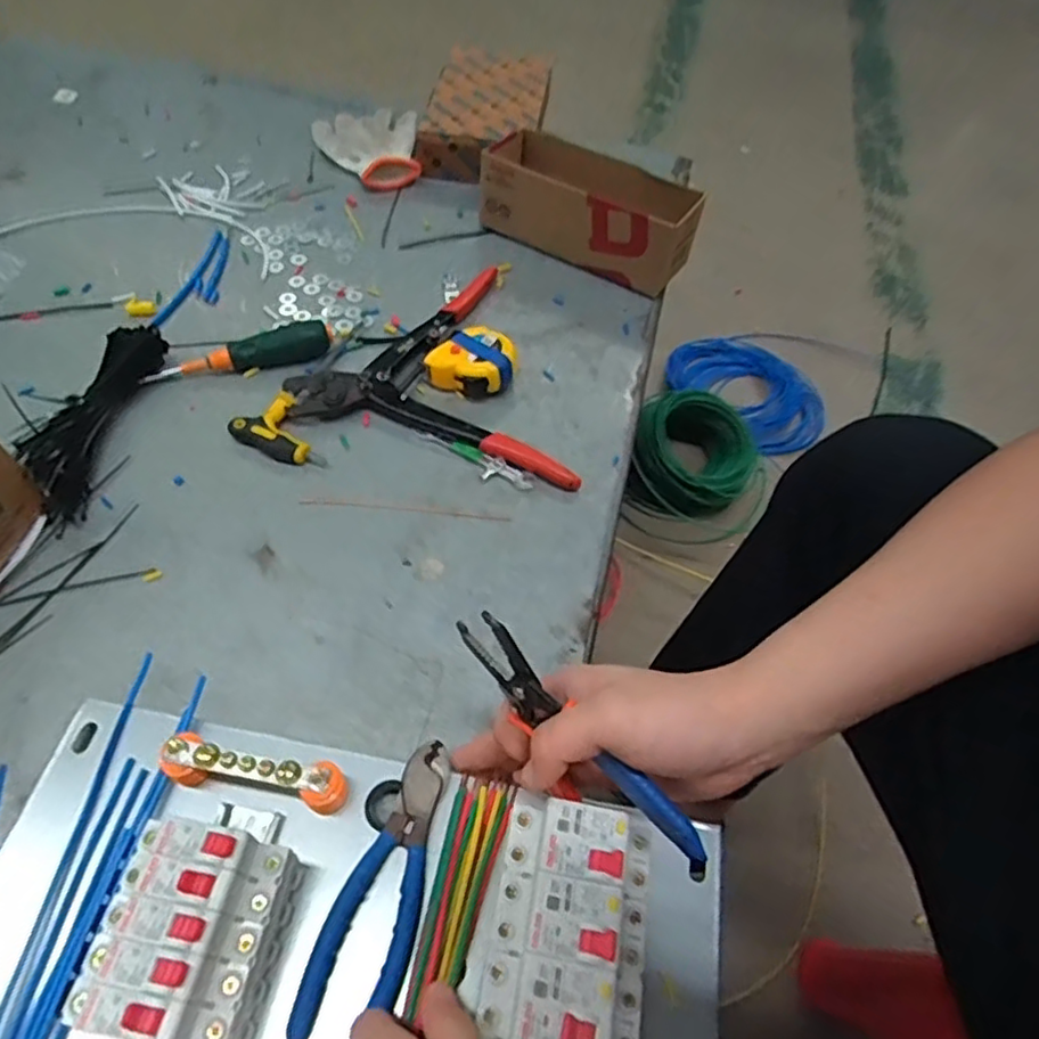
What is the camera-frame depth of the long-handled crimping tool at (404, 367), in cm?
67.2
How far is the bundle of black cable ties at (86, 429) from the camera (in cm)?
59.8
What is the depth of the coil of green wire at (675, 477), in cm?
114.2
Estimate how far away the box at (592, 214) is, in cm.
77.9
